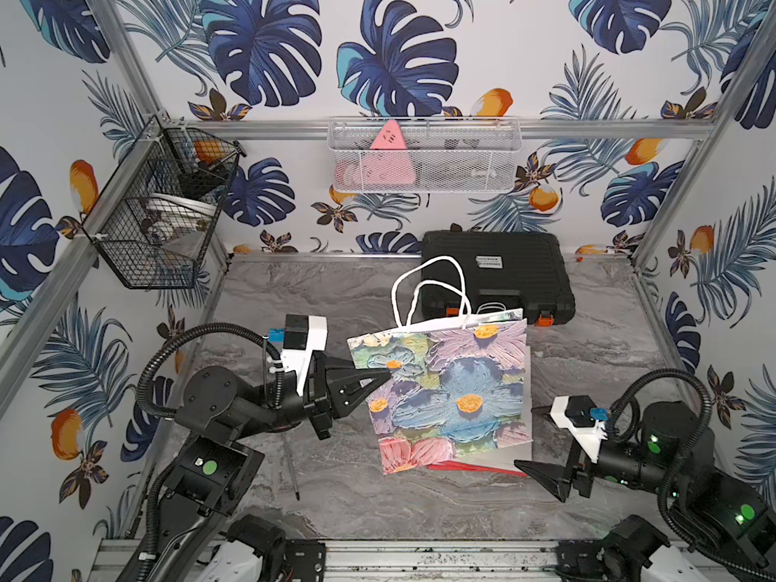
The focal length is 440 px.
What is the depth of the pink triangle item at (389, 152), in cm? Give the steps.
Physical size: about 13.3 cm
Endpoints: (389, 119), (389, 185)
Size in pixels = 185 - 119 = 66 px
Depth = focal length * physical size / size in pixels = 440 * 13.3 / 66 = 88.7 cm
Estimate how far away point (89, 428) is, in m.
0.758
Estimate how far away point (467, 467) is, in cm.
86.6
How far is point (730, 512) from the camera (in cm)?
47.6
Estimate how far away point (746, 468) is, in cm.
87.6
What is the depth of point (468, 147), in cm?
104.2
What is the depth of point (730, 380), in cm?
91.7
